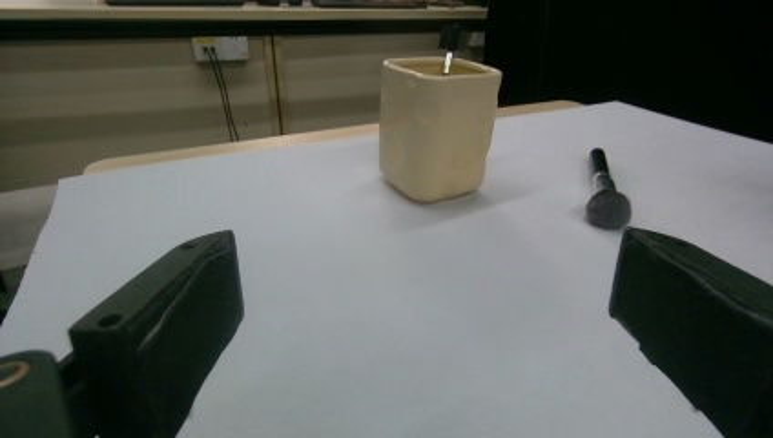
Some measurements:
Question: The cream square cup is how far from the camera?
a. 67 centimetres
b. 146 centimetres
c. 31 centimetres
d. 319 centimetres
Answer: c

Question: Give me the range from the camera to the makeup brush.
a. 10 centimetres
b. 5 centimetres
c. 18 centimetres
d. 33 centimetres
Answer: d

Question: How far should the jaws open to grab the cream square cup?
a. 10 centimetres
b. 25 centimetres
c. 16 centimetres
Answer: a

